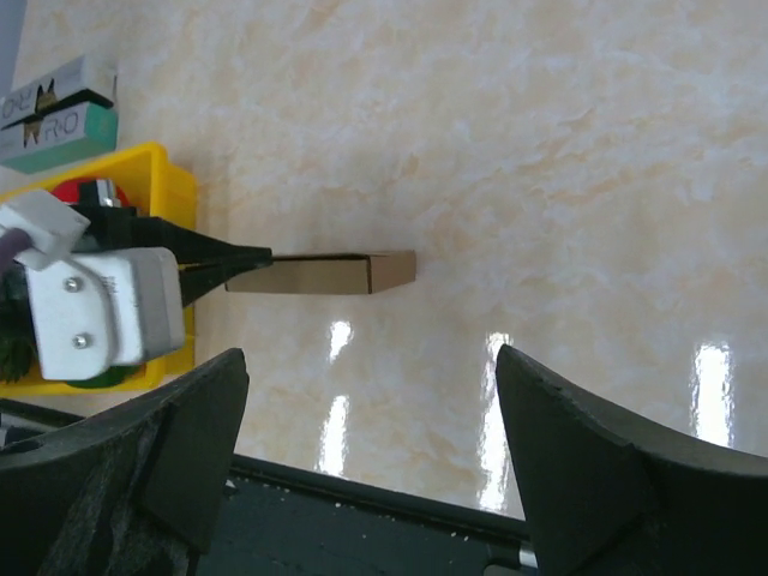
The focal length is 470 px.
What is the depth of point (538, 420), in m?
0.11
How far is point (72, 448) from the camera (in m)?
0.07
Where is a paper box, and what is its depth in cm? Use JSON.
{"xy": [78, 132], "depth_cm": 55.7}
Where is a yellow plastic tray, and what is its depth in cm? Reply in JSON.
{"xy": [161, 189], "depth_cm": 45.8}
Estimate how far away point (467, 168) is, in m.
0.39
